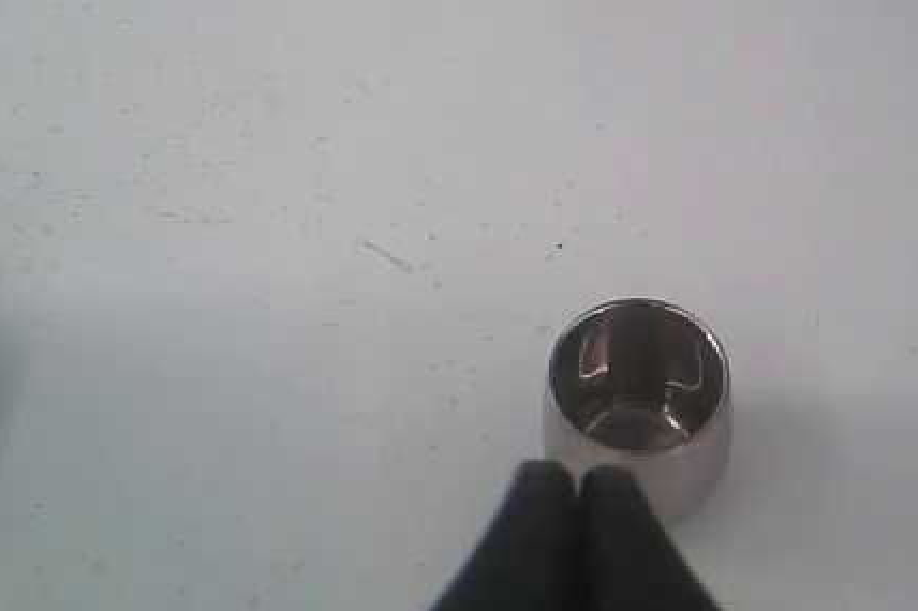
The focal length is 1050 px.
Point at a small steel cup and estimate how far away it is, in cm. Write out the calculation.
Pixel: (638, 378)
Edges: (551, 353), (727, 443)
Span in the image = sqrt((727 - 551)^2 + (443 - 353)^2) = 198 px
Actual span ≈ 7.4 cm
Distance from the camera = focal length * actual span / span in the image = 1050 * 7.4 / 198 = 39.2 cm
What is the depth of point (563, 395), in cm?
41.5
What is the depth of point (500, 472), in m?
0.444
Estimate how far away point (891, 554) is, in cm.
41.5
